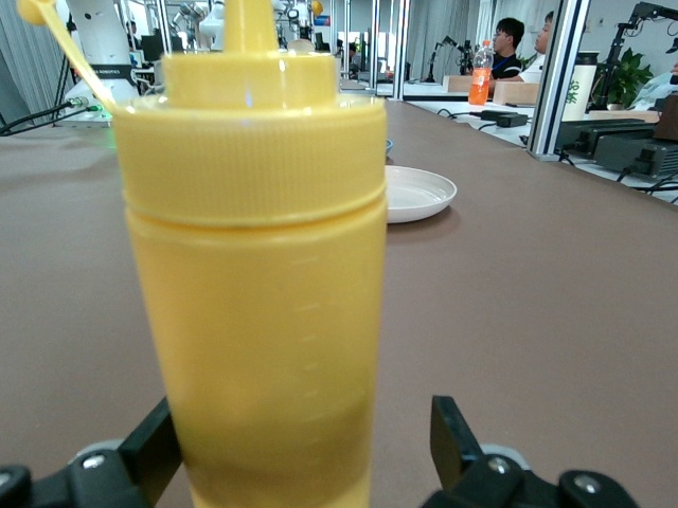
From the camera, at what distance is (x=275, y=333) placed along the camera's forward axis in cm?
9.1

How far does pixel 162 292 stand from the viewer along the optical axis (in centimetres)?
9.1

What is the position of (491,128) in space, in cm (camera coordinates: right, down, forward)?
(42.2, -36.0, 115.3)

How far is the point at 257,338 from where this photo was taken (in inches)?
3.60

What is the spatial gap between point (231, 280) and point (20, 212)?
0.55 metres

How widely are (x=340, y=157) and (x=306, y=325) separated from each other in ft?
0.12

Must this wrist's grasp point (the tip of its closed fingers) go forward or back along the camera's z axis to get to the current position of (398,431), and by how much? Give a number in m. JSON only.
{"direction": "forward", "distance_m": 0.044}

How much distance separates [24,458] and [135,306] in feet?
0.43

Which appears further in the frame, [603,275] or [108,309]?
[603,275]

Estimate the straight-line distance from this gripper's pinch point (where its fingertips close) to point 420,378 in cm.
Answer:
9.9

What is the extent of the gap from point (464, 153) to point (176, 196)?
2.697ft

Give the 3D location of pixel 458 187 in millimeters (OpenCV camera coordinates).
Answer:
(172, -100, 605)

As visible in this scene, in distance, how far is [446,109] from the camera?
4.861 feet

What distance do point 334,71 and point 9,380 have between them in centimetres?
26.9

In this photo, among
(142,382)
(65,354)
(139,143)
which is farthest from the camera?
(65,354)

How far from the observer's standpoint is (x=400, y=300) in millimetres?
322

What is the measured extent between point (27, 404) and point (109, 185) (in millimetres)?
447

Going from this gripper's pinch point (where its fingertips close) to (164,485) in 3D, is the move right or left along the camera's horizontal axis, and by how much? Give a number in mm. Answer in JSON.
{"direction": "left", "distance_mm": 45}

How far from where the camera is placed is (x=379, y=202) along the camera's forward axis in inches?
3.83

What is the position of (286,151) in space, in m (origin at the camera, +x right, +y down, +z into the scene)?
(-0.010, -0.019, 0.077)

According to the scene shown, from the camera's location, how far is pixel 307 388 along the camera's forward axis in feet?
0.33

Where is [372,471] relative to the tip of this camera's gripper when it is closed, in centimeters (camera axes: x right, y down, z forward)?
(2.5, 3.9, 2.3)

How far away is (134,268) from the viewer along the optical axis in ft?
1.20

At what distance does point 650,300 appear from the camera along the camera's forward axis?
32.4 centimetres

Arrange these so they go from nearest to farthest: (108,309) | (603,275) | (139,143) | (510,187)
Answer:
(139,143)
(108,309)
(603,275)
(510,187)

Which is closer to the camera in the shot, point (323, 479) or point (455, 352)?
point (323, 479)

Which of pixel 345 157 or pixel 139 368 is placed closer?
pixel 345 157
